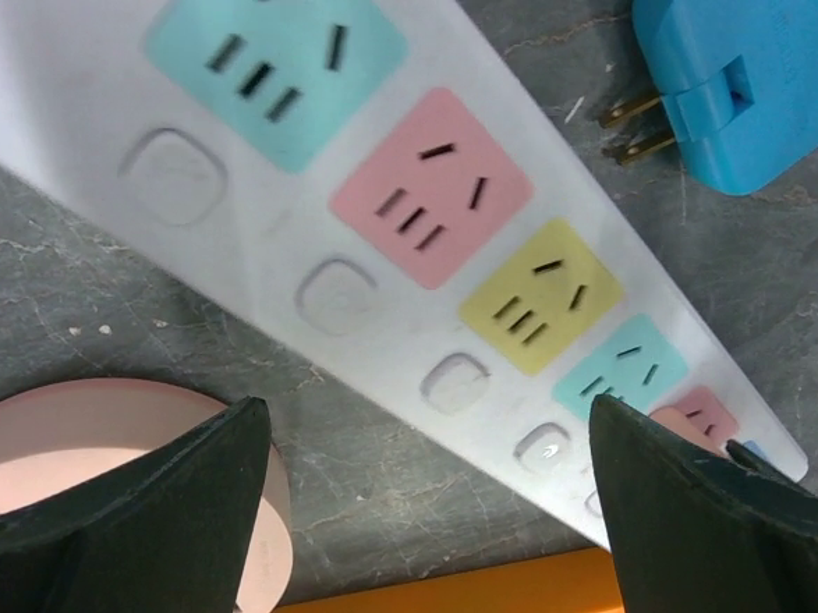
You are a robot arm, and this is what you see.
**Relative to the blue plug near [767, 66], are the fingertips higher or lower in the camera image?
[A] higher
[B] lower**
[B] lower

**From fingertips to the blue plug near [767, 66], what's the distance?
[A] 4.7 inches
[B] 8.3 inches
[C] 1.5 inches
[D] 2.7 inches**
[A] 4.7 inches

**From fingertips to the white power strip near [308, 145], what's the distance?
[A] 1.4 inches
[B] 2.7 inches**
[B] 2.7 inches

